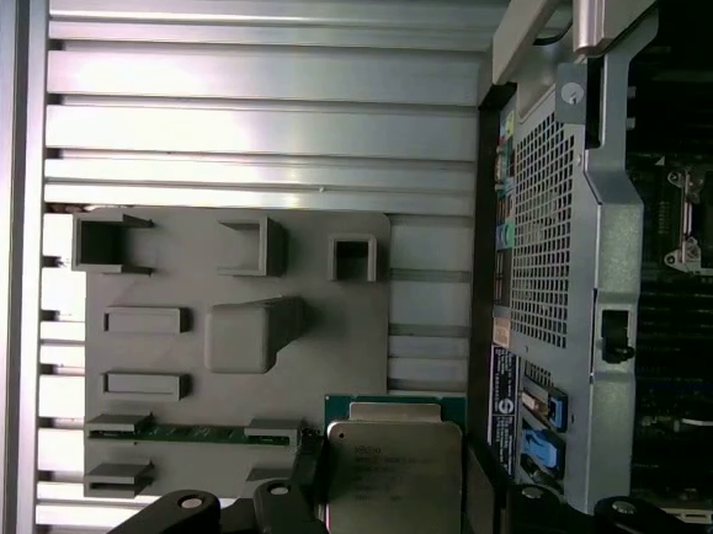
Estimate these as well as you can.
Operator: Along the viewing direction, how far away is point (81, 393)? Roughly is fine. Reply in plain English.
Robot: Point (81, 393) lies at roughly 36 cm from the camera.
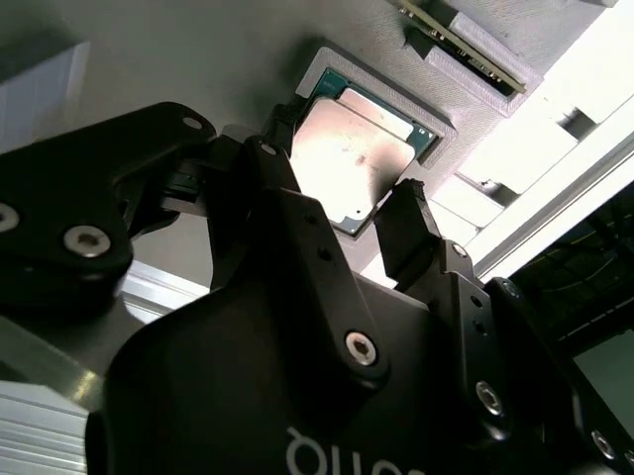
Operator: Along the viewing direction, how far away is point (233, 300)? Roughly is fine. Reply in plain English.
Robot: Point (233, 300) lies at roughly 8 cm from the camera.
